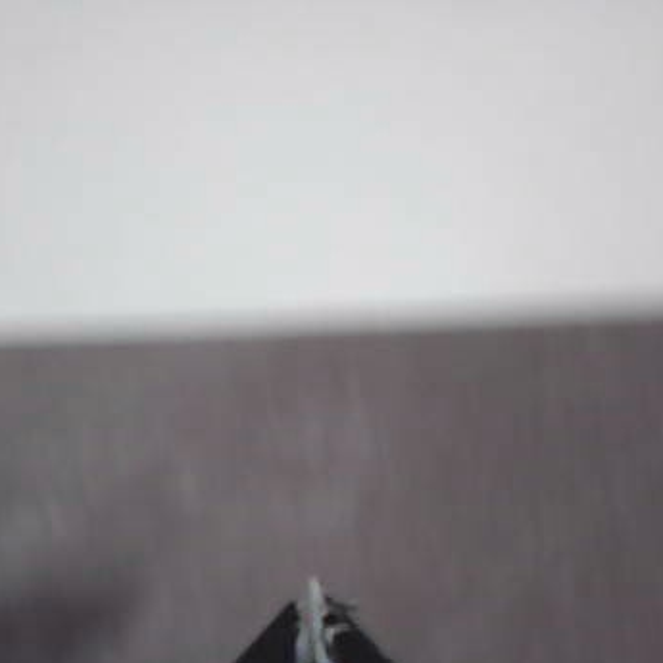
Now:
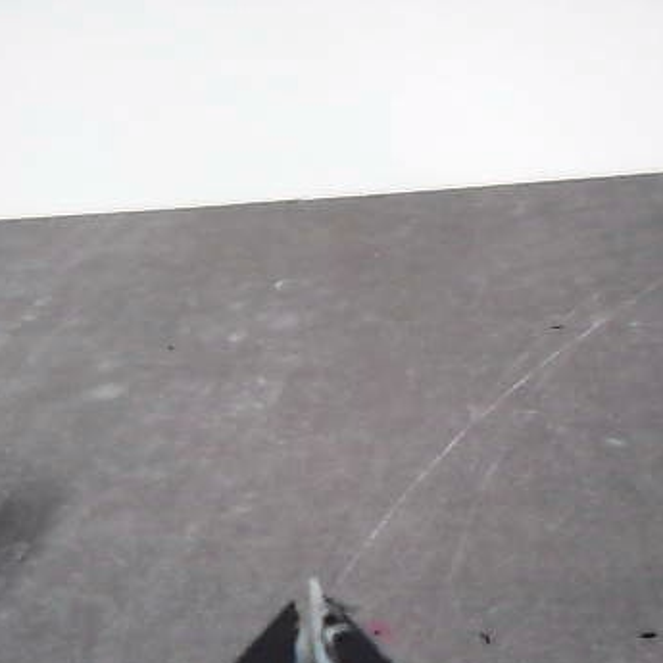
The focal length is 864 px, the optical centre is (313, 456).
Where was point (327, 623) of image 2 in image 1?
on the gripper
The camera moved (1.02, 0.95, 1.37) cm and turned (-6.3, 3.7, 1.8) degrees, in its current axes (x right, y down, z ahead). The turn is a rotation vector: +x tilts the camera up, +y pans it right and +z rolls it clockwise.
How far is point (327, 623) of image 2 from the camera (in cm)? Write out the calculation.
Same point in image 1: it moves with the camera, so can't triangulate
Depth by eye ≈ 12.1 cm
